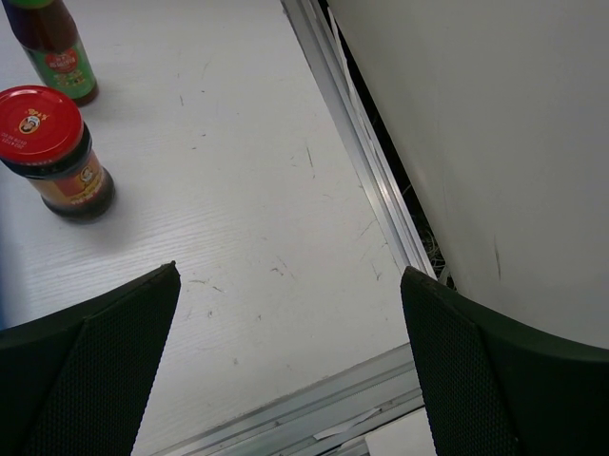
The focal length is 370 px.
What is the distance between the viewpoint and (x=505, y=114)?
380 millimetres

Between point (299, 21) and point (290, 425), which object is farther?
point (299, 21)

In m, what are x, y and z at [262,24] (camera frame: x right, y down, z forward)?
(-0.062, -0.304, 0.535)

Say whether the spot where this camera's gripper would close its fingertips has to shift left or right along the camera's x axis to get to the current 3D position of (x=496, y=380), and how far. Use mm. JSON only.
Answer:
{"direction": "right", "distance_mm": 46}

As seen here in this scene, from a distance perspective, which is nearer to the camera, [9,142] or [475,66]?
[9,142]

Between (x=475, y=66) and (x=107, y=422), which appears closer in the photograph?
(x=107, y=422)

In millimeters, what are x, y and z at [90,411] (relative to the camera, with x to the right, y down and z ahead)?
(-52, 44, 90)

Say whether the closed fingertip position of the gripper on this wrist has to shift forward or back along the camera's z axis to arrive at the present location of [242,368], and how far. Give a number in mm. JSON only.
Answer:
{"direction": "forward", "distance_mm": 230}

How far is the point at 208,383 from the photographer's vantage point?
1.204ft

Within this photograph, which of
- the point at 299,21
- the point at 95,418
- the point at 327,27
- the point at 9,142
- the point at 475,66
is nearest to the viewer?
the point at 95,418

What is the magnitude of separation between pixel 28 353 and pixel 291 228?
37.6cm

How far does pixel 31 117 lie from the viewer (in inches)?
10.71

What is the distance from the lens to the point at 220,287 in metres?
0.40

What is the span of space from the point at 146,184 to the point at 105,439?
1.178 ft

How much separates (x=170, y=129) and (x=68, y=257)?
18.3cm

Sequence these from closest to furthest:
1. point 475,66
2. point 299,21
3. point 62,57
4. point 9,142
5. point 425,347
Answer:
point 425,347 < point 9,142 < point 62,57 < point 475,66 < point 299,21

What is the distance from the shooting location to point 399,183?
1.876ft

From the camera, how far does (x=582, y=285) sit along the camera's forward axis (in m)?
0.35

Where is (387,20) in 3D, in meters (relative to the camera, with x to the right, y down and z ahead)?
(0.115, -0.296, 0.512)

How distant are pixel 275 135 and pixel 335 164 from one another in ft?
0.28

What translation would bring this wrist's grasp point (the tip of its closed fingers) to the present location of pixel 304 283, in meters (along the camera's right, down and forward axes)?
(0.007, 0.040, 0.275)

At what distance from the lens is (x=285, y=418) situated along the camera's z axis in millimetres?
380

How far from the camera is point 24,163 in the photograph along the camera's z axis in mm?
268

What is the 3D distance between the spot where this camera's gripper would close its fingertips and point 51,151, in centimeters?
22.9

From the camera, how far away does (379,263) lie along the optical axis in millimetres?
456

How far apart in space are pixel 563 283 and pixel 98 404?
41.0cm

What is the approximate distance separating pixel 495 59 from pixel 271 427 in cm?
43.8
